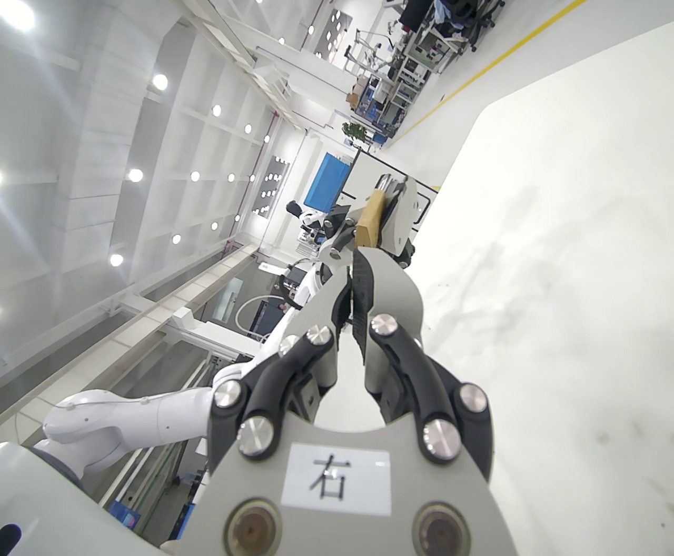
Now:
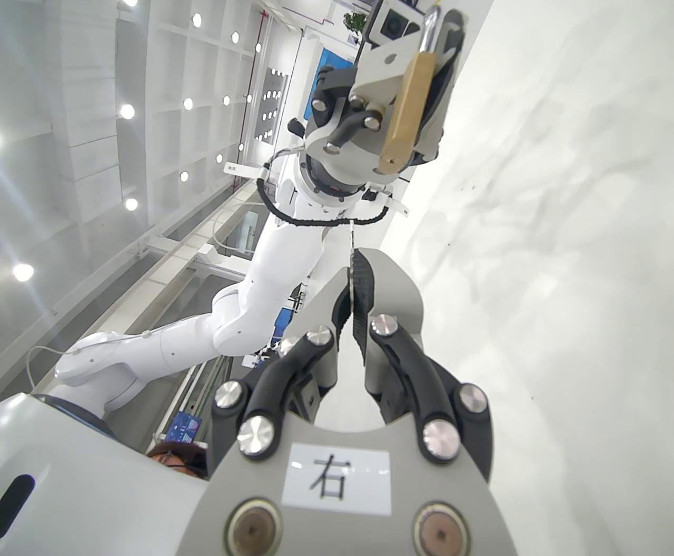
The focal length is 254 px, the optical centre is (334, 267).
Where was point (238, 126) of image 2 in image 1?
[238, 200]
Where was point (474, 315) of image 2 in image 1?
hidden
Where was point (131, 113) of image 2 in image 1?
[139, 177]
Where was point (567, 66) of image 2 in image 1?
[508, 213]
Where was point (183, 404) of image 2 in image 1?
[121, 493]
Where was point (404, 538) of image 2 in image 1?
on the gripper
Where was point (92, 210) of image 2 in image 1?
[75, 261]
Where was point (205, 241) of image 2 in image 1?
[183, 305]
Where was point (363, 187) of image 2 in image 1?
hidden
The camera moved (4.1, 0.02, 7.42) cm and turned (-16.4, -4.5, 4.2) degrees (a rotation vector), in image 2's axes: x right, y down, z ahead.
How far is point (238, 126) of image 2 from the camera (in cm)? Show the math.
Same point in image 1: (238, 200)
Lens distortion: small
With the camera's turn undone = (238, 200) rotated by (16.4, 4.5, -4.2) degrees = (242, 124)
Shift in x = 242 - 238 = 4 px, too small to triangulate
Depth by eye: about 577.5 cm
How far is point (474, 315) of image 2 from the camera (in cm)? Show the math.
Same point in image 1: hidden, so can't triangulate
Depth by eye: about 24.0 cm
